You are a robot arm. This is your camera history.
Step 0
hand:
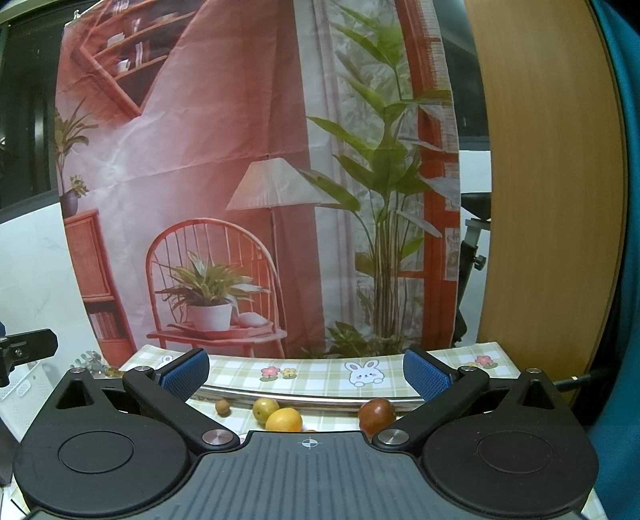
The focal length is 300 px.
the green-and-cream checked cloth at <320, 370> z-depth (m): 0.61
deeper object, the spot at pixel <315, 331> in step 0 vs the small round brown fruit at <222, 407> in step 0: spot at pixel <315, 331> in step 0
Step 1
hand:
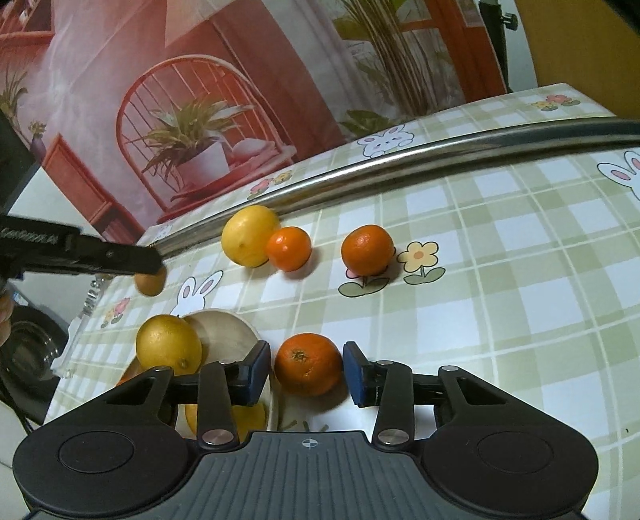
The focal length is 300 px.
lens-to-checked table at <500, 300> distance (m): 0.15
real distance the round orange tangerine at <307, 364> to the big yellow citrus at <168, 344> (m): 0.12
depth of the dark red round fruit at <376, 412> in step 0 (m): 0.40
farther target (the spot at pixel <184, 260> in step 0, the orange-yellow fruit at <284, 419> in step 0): spot at pixel <184, 260> in step 0
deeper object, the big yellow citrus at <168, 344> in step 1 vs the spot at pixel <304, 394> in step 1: big yellow citrus at <168, 344> in step 1
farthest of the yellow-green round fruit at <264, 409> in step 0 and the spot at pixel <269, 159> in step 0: spot at pixel <269, 159> in step 0
